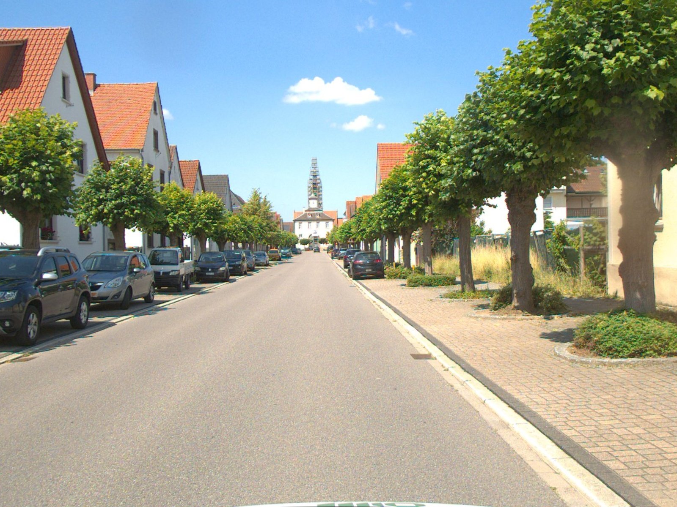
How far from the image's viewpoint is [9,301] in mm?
11534

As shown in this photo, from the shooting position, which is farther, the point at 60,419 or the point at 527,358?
the point at 527,358

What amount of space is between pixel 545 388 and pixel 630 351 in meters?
1.91

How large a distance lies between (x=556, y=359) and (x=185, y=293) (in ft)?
65.8

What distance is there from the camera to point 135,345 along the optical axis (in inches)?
465

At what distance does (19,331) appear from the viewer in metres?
11.6

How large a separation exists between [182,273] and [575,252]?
15.2 m

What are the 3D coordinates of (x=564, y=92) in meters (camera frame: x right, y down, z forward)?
(2.69, -1.83, 8.13)

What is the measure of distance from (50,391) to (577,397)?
19.5 feet

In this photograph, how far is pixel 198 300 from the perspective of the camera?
23.0 meters

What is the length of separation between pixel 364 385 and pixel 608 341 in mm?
3259

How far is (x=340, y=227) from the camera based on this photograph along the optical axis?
75.5 m

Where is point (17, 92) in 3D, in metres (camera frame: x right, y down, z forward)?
(-12.19, -5.85, 25.87)

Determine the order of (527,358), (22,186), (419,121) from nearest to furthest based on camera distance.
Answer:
(527,358)
(22,186)
(419,121)

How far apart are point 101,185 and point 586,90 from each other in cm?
2037

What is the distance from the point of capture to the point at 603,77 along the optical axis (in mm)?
7675

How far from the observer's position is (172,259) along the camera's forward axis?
28579 mm

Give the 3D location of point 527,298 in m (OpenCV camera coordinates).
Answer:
(4.01, 0.90, 14.55)

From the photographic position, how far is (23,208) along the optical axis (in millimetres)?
16355

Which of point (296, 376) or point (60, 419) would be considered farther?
point (296, 376)

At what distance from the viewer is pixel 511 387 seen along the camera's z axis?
7.71 meters

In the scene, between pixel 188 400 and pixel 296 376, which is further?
pixel 296 376

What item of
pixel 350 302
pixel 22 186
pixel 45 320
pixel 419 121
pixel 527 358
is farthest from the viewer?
pixel 350 302
